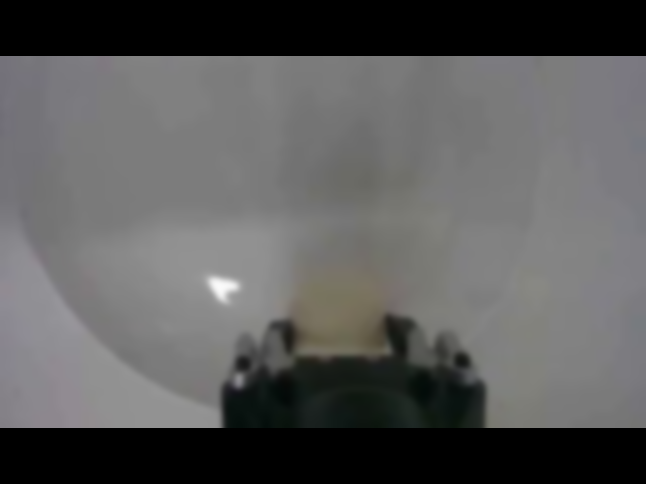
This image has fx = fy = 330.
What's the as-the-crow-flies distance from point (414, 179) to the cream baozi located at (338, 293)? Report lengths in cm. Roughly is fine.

9

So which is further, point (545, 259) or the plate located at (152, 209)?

point (545, 259)

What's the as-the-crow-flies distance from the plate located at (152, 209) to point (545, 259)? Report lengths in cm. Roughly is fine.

28

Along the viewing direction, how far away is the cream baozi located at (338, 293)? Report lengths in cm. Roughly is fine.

23

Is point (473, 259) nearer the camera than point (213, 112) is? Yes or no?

no

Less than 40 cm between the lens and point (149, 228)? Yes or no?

yes

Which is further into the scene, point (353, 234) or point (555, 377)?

point (555, 377)

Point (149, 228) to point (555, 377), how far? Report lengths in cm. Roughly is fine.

33

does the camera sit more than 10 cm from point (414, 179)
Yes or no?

yes

